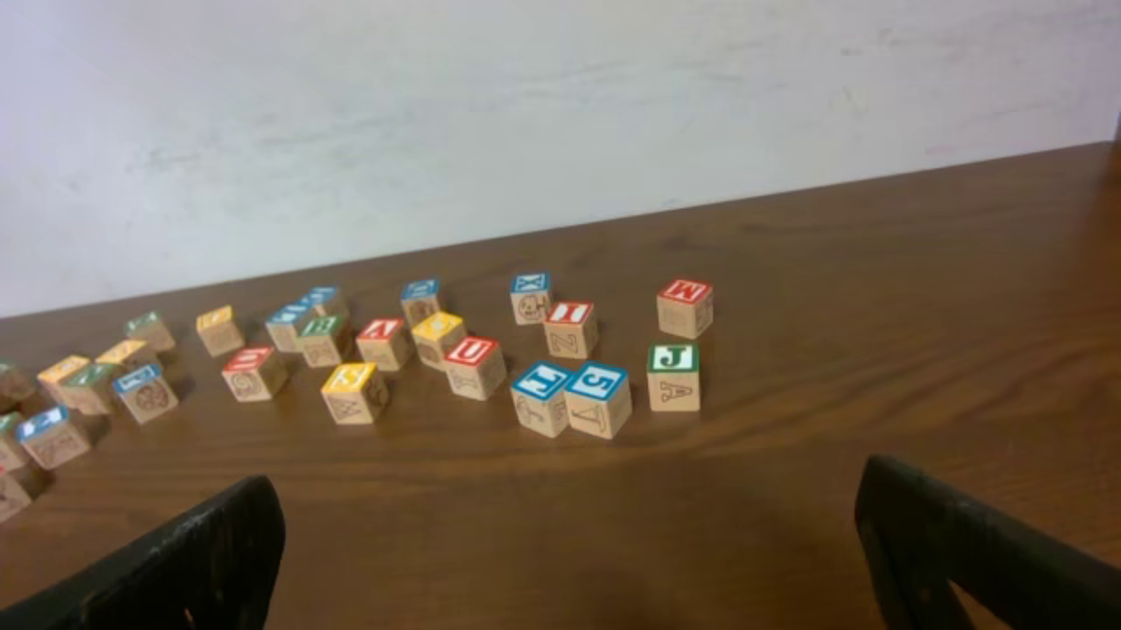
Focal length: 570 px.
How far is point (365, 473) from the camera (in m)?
0.349
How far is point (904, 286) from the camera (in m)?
0.419
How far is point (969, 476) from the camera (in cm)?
27.5
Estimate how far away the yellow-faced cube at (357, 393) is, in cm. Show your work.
True size ≈ 4.2 cm
Opposite edges: (323, 396), (387, 391)
Size in pixels = √((387 - 323)² + (396 - 391)²) = 64 px
Distance from the camera = focal length · true size / size in pixels = 570 · 4.2 / 64 = 37.4 cm
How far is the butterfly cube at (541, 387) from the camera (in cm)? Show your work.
True size ≈ 4.2 cm
Opposite edges: (538, 430), (543, 362)
Size in pixels = √((543 - 538)² + (430 - 362)²) = 68 px
Distance from the camera = focal length · true size / size in pixels = 570 · 4.2 / 68 = 35.2 cm
